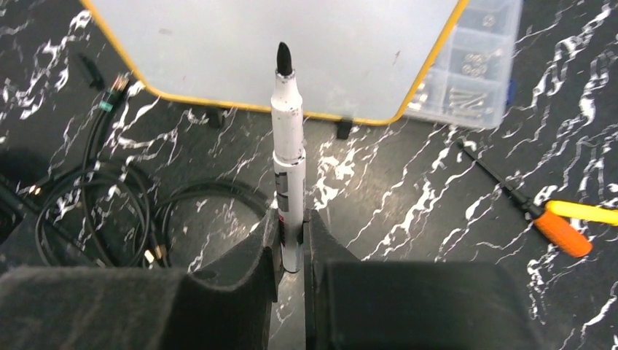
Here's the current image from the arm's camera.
Query: How far does the camera sit from pixel (345, 34)?
(A) 46.3 cm
(B) 24.1 cm
Result: B
Query: Looking at this photo, what's the depth of pixel (301, 46)?
(A) 16.7 cm
(B) 25.9 cm
Result: B
Query: Distance of pixel (120, 121) from the lens?
(A) 37.5 cm
(B) 18.8 cm
(C) 74.4 cm
(D) 9.5 cm
Result: A
Query: depth from camera for pixel (381, 198)
(A) 12.5 cm
(B) 21.7 cm
(C) 37.6 cm
(D) 65.0 cm
Result: C
Query: Does pixel (563, 46) fall at a range of less than 70 cm from the camera?
(A) Yes
(B) No
Result: A
Query: Estimate the true distance between pixel (173, 104) and pixel (381, 198).
(A) 27.2 cm
(B) 77.4 cm
(C) 45.9 cm
(D) 16.1 cm
Result: A
Query: For this image, is pixel (173, 104) less than 90 cm away from the camera?
(A) No
(B) Yes
Result: B
